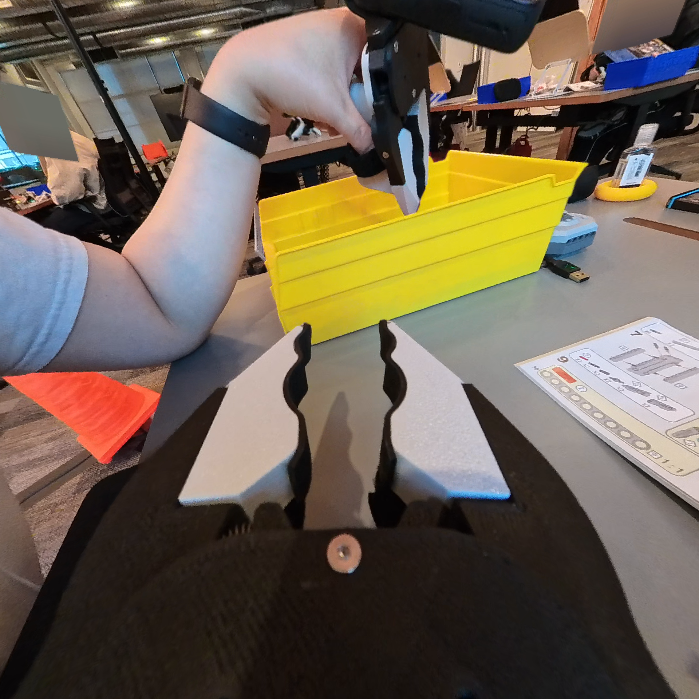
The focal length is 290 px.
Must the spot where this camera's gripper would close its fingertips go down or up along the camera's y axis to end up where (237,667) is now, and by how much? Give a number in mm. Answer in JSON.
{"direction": "down", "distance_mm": 55}

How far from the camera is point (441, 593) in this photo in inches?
1.79

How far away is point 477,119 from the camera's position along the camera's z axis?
2.28 metres

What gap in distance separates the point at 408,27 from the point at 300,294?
0.652ft

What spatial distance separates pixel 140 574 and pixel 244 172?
283mm

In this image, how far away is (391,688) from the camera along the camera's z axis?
0.04 metres

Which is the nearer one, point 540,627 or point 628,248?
point 540,627

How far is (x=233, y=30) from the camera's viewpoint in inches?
192.67

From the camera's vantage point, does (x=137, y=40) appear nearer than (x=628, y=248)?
No

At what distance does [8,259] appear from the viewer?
7.60 inches

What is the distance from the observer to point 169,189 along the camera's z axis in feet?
0.81

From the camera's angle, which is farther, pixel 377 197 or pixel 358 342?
pixel 377 197

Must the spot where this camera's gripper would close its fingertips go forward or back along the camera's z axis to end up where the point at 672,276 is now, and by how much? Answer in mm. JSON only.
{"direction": "forward", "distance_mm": 125}

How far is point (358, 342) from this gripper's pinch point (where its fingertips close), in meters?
0.13

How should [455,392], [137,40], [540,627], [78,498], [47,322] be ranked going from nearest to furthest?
[540,627] < [455,392] < [47,322] < [78,498] < [137,40]

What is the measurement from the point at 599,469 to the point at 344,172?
432.9 cm

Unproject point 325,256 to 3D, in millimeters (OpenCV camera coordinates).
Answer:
(-19, -73, 231)

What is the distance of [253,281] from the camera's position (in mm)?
442

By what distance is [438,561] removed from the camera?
0.05 metres

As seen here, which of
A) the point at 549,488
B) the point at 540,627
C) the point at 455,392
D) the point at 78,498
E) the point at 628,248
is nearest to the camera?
the point at 540,627

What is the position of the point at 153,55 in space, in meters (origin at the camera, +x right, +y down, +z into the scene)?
(-3.294, -4.955, 4.937)

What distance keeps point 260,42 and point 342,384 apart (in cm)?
25.9

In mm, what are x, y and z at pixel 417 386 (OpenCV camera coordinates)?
(21, 12, 93)

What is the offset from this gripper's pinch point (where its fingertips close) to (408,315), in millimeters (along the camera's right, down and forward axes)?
(63, -22, 151)

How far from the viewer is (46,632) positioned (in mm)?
130

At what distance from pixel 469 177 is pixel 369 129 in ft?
0.67

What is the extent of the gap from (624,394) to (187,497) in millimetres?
250
